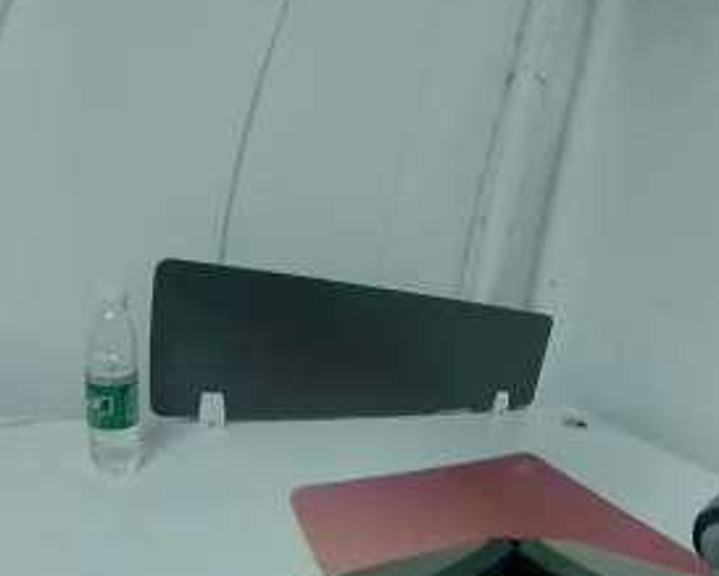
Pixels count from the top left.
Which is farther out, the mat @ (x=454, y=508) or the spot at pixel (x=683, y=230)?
the spot at pixel (x=683, y=230)

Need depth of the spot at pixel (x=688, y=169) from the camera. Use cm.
roughly 76.9 cm

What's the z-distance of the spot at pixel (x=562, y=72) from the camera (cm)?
roughly 92.2 cm

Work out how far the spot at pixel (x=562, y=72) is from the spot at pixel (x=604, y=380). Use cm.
roughly 85.1 cm

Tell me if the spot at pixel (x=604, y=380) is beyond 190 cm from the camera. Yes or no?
no

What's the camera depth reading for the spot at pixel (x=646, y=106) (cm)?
roughly 91.6 cm

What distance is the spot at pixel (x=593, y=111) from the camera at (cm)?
roughly 88.7 cm

